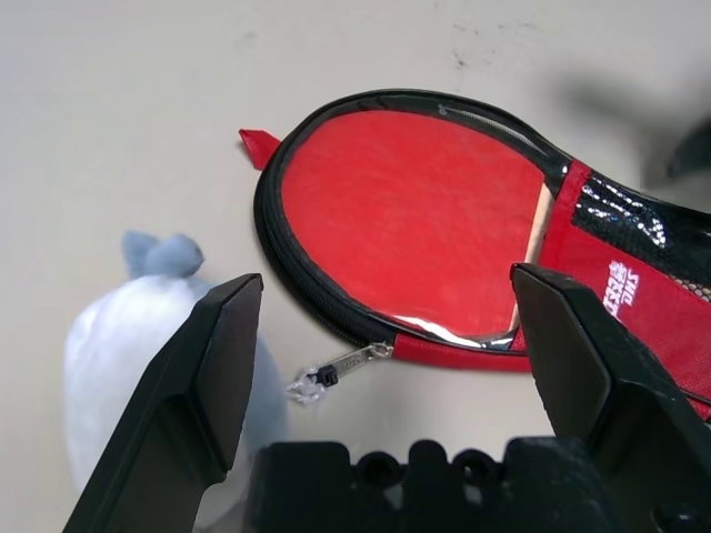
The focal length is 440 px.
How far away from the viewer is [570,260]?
0.824 ft

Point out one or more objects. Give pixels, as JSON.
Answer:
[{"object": "fluffy grey-white pompom", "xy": [143, 344]}]

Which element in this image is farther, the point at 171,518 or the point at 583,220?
the point at 583,220

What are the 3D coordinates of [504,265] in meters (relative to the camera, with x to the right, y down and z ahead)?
(0.084, -0.001, 0.247)

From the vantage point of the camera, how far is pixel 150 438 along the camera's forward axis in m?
0.073

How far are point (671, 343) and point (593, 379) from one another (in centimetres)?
19.6

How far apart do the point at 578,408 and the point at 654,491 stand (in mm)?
19

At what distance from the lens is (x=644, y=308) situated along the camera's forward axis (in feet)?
0.791

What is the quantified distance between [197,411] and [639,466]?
0.079 m

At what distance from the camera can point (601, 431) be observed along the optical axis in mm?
82

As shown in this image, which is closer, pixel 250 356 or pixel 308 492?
pixel 308 492

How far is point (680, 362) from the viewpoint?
22.9cm

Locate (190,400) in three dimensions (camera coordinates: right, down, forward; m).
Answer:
(-0.030, 0.024, 0.080)

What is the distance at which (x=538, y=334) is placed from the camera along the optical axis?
110 mm

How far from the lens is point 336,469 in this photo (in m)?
0.064

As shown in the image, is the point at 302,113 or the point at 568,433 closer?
the point at 568,433

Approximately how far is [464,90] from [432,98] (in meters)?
0.033

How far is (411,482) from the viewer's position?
62mm
